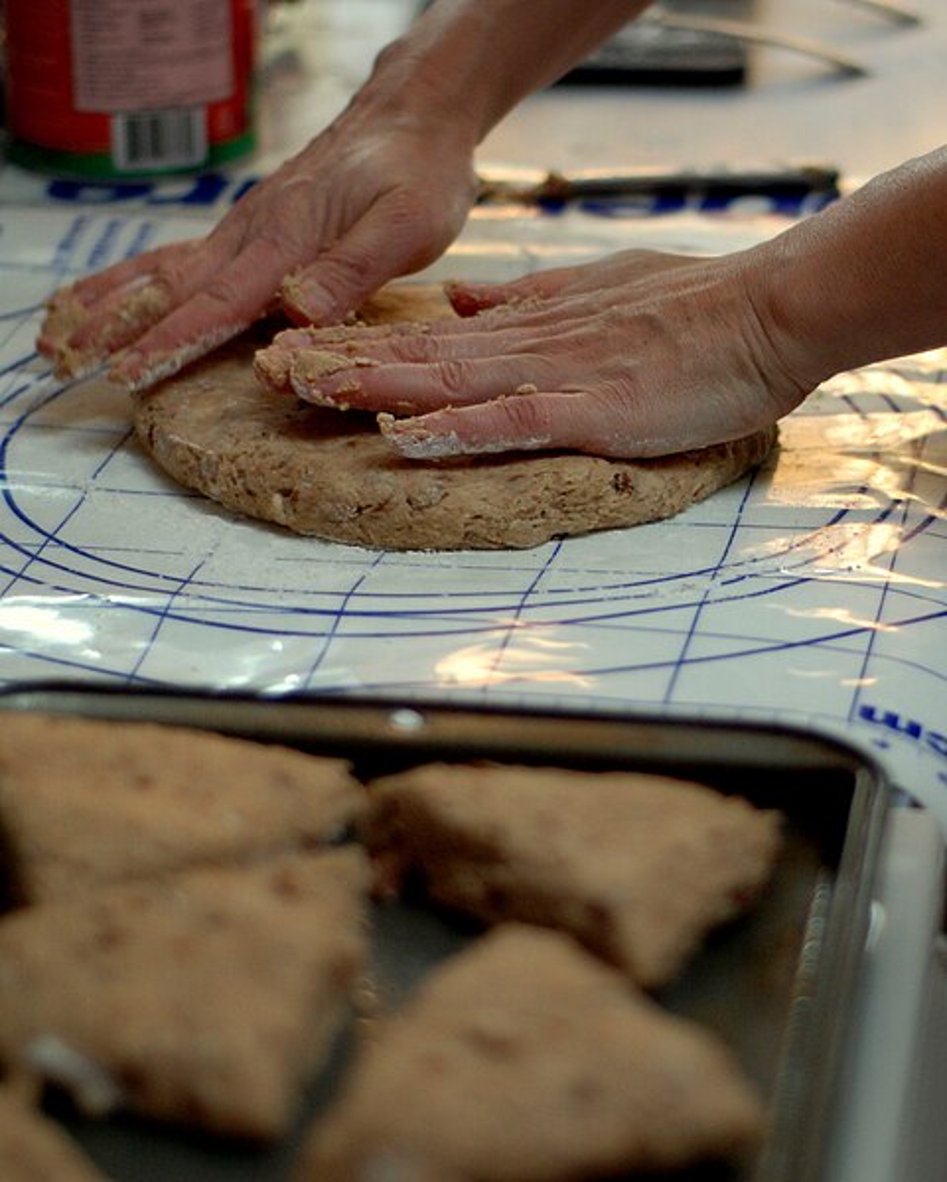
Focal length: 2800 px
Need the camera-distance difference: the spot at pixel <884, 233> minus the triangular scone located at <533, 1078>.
From the viewpoint, the spot at pixel <884, 233> is farther than the triangular scone located at <533, 1078> by approximately 9.9 inches.

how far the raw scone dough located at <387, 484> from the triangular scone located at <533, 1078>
As the crow flies, the raw scone dough located at <387, 484> to the triangular scone located at <533, 1078> is 11.8 inches.

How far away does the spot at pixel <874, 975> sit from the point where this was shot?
In camera coordinates, the spot at pixel <874, 975> has a depth of 26.4 inches.

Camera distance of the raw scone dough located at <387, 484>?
The depth of the raw scone dough located at <387, 484> is 33.9 inches.

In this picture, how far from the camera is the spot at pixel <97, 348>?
Relative to the camera, the spot at pixel <97, 348> sits at a depth of 37.6 inches.

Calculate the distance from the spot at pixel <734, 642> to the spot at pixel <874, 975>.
The direct distance between the spot at pixel <734, 642> and the spot at pixel <874, 975> works out to 6.2 inches.

